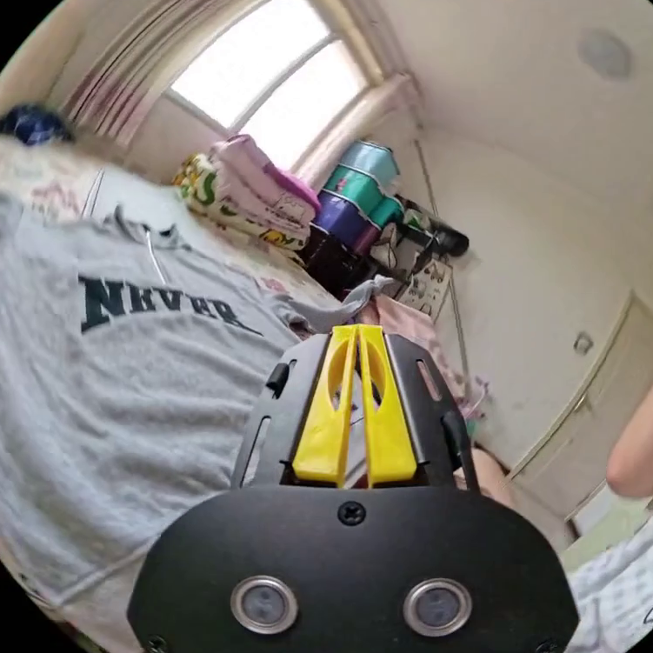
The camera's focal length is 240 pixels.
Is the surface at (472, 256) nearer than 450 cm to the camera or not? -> yes
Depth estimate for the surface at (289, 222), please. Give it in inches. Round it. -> around 71 in
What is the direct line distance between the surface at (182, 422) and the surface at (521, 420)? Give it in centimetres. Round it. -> around 318 cm
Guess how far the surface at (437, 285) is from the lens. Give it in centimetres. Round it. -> around 255 cm
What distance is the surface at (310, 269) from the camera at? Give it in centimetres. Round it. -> around 237 cm
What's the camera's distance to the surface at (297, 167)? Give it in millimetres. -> around 2434 mm
